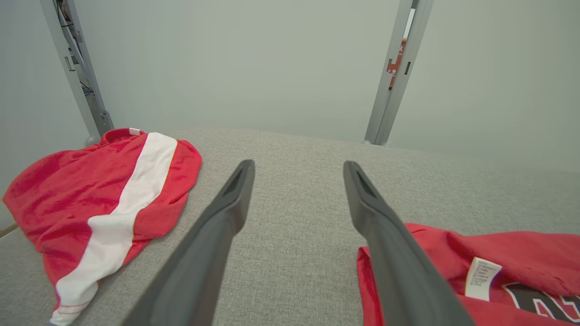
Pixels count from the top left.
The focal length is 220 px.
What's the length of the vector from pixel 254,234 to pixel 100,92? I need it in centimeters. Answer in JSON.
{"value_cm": 92.7}
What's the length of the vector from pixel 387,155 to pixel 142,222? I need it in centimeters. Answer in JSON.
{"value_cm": 38.1}
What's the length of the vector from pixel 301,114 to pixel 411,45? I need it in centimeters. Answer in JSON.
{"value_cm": 36.7}
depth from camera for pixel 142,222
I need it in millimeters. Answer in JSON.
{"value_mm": 207}
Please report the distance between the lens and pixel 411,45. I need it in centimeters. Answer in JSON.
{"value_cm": 59.6}
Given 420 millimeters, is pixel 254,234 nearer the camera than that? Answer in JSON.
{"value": true}
